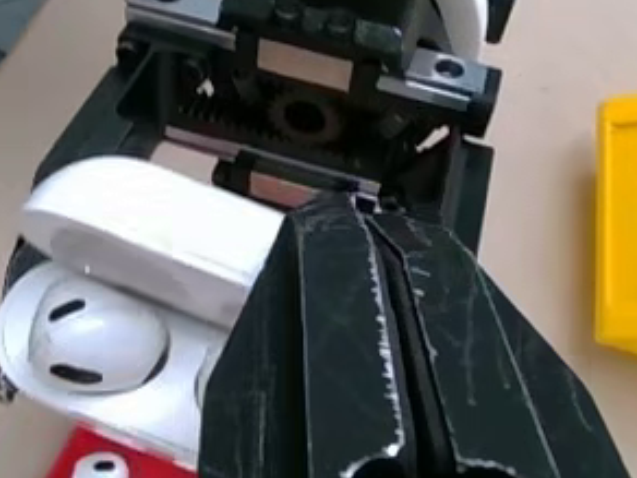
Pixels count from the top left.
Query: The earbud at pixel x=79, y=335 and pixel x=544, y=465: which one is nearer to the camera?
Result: Pixel x=544, y=465
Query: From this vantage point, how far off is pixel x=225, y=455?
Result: 6.3 cm
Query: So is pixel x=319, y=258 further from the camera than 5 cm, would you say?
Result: Yes
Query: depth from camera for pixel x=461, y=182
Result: 16.3 cm
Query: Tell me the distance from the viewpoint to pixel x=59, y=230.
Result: 11.8 cm
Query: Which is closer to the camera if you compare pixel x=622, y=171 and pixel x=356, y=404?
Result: Pixel x=356, y=404
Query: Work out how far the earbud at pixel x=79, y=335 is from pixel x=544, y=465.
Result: 7.9 cm
